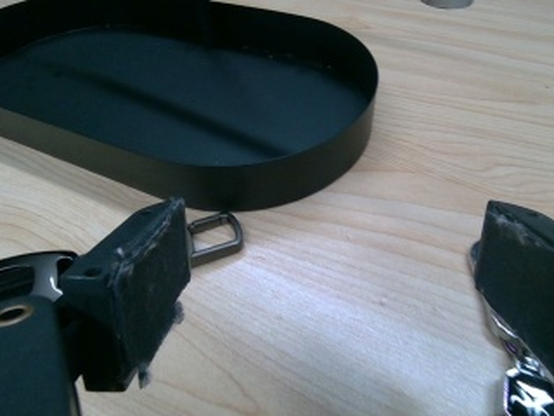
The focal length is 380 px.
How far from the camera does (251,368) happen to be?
13.4cm

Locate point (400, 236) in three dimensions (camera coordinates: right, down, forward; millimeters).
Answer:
(56, 13, 167)

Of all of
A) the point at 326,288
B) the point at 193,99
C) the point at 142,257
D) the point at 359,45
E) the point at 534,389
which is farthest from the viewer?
the point at 193,99

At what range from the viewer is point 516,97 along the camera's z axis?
231mm

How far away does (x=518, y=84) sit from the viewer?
241mm

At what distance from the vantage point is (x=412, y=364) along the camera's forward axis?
0.425 feet

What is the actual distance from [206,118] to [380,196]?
0.12m

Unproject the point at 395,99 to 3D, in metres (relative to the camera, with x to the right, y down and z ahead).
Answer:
(0.077, -0.070, 0.239)

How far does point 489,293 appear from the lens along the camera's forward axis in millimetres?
88

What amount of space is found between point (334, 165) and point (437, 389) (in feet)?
0.34

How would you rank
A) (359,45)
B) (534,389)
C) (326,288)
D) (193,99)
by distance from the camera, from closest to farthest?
(534,389), (326,288), (359,45), (193,99)

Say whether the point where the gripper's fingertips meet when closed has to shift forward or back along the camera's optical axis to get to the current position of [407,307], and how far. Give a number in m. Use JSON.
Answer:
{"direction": "forward", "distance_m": 0.032}

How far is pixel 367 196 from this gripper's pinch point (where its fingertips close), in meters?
0.08

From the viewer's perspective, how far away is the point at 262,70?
0.874 ft

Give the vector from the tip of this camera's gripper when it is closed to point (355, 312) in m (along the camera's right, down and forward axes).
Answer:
(0.014, 0.034, 0.033)

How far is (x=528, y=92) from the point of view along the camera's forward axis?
0.23 metres

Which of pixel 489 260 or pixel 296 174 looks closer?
pixel 489 260

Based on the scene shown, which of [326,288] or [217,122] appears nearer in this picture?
[326,288]

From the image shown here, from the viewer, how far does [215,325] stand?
0.15 metres

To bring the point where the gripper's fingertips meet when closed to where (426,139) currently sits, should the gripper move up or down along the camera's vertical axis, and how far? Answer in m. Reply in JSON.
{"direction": "up", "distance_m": 0.046}

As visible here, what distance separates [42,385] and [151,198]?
0.15 meters

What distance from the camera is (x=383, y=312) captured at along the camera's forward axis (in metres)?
0.14

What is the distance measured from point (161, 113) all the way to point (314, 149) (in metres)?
0.12

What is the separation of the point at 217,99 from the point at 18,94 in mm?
141

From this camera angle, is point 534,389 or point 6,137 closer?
point 534,389

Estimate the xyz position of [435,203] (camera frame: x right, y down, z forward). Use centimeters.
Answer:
(7.7, -0.2, 17.8)

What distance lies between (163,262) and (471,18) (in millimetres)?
347
